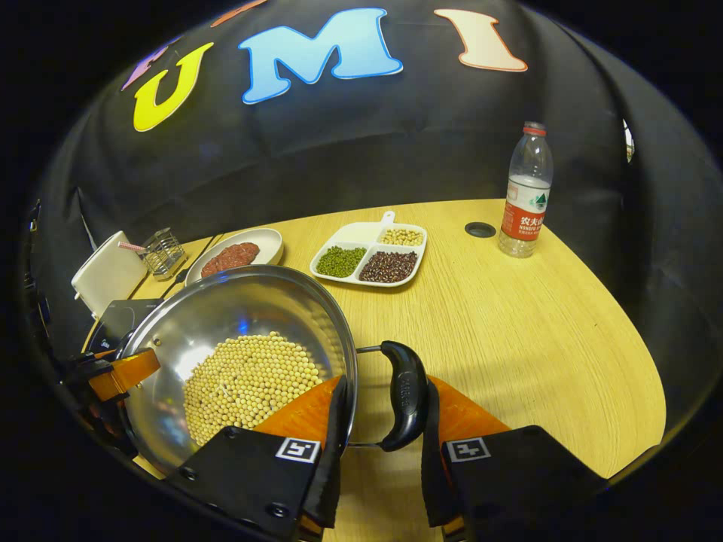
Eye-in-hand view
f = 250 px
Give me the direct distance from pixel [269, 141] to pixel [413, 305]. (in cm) The 3D distance between pixel [269, 141] and pixel [413, 305] comes to 50.9 cm.
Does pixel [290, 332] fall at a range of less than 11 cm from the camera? no
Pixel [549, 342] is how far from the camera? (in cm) The depth of pixel [549, 342] is 19.4 cm.
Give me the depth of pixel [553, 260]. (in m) Relative to the camera, pixel [553, 260] sits at a depth of 0.297 m.
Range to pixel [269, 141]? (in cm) In this image, the depth of pixel [269, 141] is roughly 45.8 cm.
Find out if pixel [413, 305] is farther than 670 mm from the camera no
